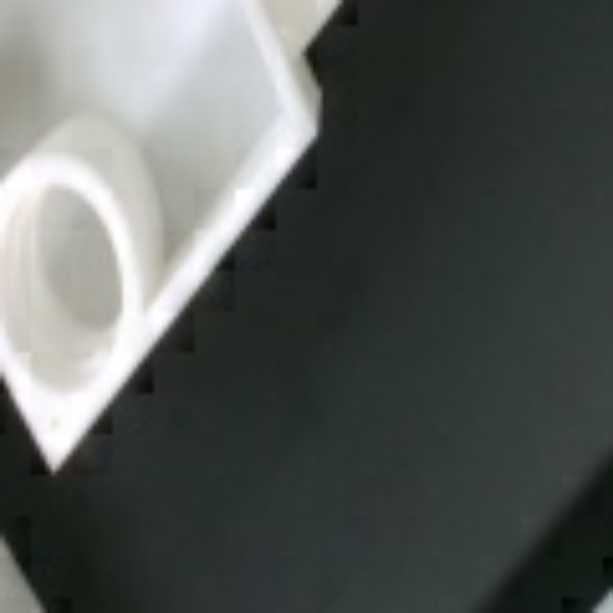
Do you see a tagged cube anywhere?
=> no
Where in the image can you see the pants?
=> not visible
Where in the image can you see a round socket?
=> (68, 252)
